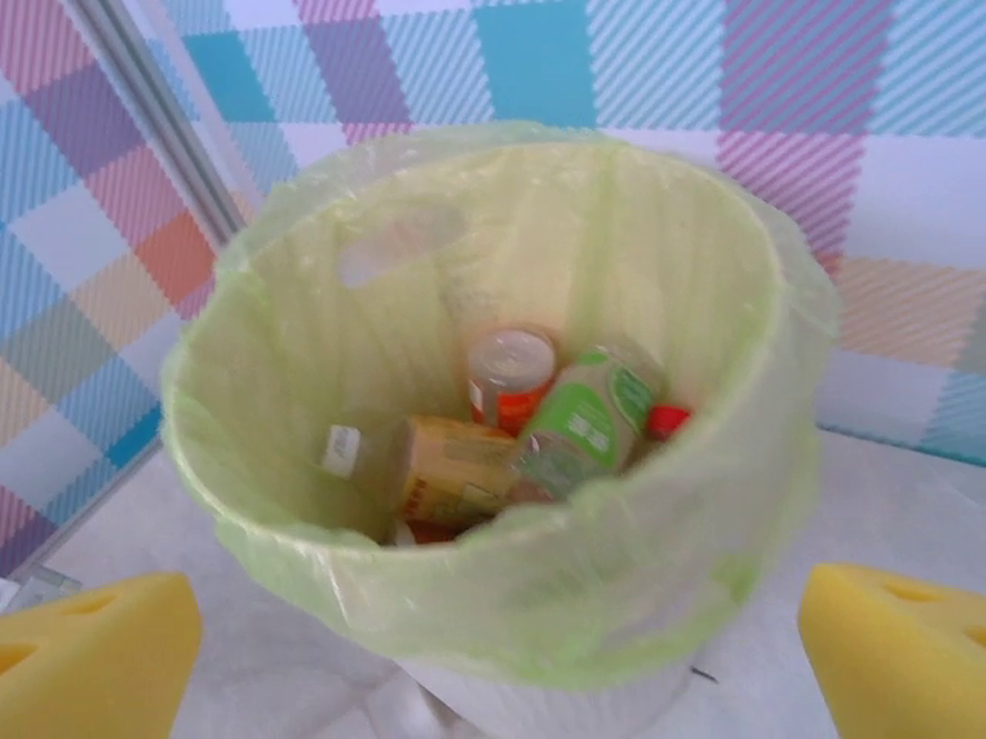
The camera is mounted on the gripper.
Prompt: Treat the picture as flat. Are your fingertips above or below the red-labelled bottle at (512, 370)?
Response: Below.

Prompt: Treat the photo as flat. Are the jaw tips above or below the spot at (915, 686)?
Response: Above.

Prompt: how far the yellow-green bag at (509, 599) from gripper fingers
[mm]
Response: 91 mm.

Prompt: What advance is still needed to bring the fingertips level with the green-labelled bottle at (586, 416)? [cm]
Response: 22.9 cm.

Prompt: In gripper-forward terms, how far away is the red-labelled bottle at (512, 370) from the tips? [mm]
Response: 289 mm.

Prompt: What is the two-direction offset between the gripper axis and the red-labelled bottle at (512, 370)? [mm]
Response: Right 14 mm / down 102 mm.

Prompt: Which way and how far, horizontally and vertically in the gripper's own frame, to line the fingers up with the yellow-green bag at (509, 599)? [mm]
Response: Right 5 mm / down 66 mm.

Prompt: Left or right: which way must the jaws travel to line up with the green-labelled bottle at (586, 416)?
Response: Right.

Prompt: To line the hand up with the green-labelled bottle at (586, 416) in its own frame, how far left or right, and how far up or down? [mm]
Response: Right 54 mm / down 102 mm.

